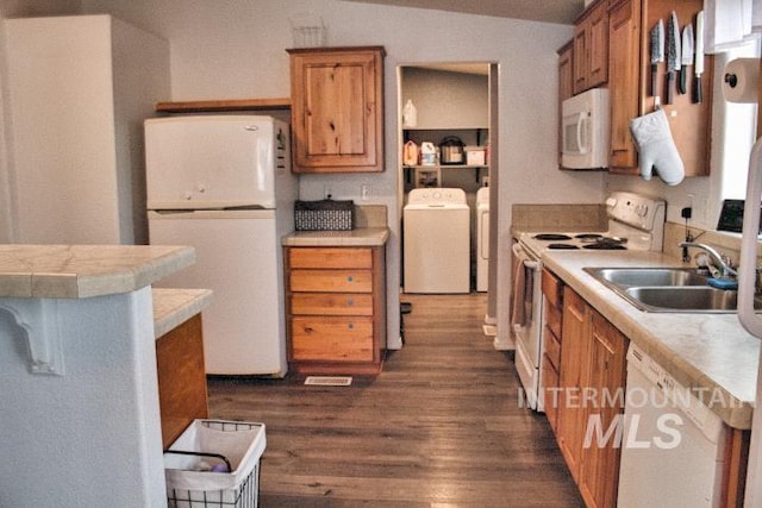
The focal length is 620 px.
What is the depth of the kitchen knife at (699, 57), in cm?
248.0
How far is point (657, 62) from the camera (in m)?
2.510
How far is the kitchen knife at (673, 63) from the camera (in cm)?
249.4
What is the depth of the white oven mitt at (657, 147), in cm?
249.8
